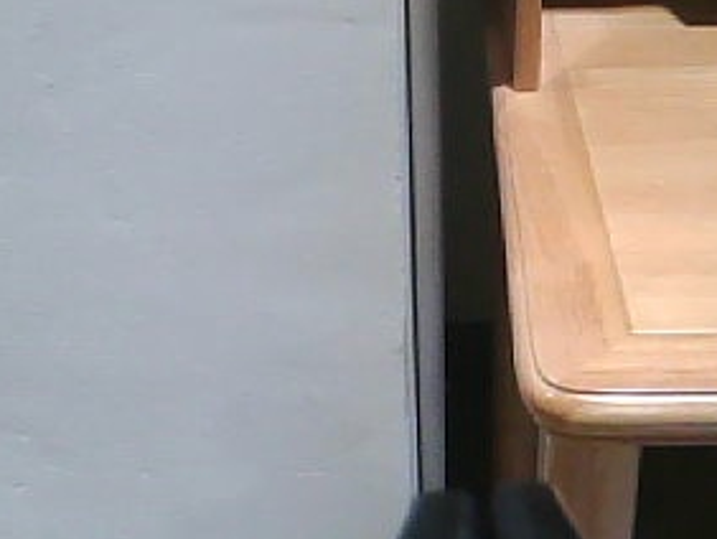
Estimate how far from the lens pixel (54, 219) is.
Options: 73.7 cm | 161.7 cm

73.7 cm

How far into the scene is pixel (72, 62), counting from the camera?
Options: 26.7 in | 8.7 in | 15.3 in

26.7 in

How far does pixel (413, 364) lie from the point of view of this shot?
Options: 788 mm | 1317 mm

788 mm

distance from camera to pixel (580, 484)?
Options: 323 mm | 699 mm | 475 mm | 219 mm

475 mm

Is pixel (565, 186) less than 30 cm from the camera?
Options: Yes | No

No

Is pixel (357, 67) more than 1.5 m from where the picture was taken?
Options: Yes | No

No

